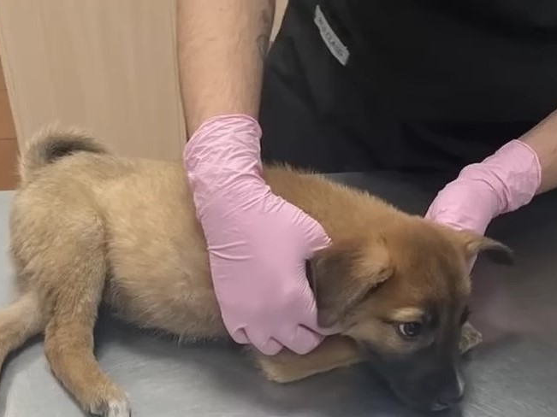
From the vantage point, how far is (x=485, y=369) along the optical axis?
105 centimetres

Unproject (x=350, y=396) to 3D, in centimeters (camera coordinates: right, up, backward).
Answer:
(8, -20, -101)

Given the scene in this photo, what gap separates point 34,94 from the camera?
244 cm

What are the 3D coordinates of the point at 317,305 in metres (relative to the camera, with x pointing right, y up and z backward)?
(0.04, -0.10, -0.98)

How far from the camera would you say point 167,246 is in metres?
1.15

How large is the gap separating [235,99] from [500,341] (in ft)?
1.40

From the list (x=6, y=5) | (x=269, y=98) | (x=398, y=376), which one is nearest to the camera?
(x=398, y=376)

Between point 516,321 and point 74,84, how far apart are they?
162cm

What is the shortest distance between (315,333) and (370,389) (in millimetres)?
87

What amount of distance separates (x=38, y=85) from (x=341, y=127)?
122cm

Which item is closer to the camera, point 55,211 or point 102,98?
point 55,211

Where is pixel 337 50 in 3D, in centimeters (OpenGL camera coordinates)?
(9, 24, -142)

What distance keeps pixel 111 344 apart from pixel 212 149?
0.84 ft

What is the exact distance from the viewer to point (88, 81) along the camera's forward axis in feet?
8.01

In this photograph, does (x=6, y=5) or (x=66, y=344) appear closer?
(x=66, y=344)

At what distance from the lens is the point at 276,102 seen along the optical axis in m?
1.53

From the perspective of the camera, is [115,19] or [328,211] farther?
[115,19]

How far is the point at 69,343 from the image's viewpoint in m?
1.05

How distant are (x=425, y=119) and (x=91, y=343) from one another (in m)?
0.58

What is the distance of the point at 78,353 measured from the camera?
1.03m

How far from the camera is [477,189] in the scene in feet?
3.79

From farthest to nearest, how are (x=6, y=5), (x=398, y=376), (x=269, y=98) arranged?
(x=6, y=5)
(x=269, y=98)
(x=398, y=376)

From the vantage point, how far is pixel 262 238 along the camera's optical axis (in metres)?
1.02
